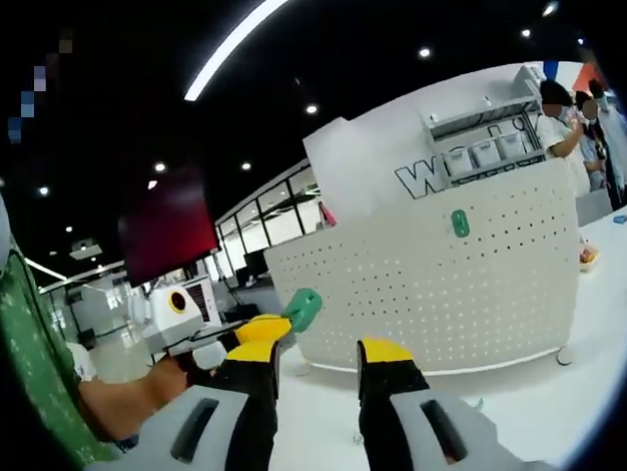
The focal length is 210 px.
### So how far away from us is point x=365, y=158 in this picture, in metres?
Its depth is about 2.647 m.

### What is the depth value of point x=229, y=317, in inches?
Approximately 95.9 in.

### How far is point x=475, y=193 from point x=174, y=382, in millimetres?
It's about 476 mm.

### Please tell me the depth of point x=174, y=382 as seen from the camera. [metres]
Around 0.154 m.

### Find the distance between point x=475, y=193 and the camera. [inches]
Around 10.0 in.

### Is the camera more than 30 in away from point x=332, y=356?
No

